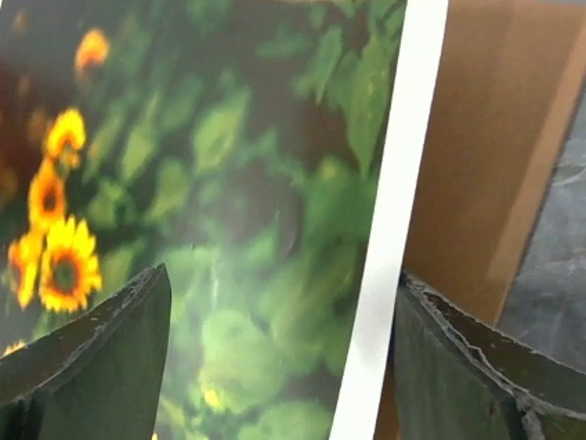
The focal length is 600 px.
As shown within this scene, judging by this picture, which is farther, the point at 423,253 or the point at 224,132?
the point at 224,132

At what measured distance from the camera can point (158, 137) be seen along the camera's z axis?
220mm

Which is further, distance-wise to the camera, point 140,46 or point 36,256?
point 36,256

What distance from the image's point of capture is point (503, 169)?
139mm

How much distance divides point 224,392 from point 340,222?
0.069m

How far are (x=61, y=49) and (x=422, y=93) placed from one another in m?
0.186

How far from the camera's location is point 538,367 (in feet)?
0.278

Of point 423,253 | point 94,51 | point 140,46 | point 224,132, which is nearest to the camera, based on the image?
point 423,253

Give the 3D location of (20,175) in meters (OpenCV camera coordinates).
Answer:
(-0.132, -0.022, 0.286)

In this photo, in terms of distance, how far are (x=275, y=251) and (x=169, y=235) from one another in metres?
0.050

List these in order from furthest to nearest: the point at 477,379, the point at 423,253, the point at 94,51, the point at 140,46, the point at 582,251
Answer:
the point at 94,51, the point at 140,46, the point at 423,253, the point at 582,251, the point at 477,379

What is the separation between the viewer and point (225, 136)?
7.78 inches

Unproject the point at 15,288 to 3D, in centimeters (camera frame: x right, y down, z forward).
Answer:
(-13.2, 3.2, 28.1)

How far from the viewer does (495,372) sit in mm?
83

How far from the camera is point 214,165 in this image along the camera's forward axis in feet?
0.657

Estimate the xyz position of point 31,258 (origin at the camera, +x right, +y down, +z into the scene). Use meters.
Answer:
(-0.121, 0.017, 0.273)

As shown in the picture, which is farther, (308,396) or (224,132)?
(224,132)

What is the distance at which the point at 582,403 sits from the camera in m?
0.067

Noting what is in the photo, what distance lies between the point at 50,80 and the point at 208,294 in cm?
14.3

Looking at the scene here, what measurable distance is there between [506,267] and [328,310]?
0.051m

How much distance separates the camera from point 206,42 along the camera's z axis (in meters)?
0.206

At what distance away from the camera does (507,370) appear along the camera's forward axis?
0.084 meters

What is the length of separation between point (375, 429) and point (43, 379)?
0.333ft
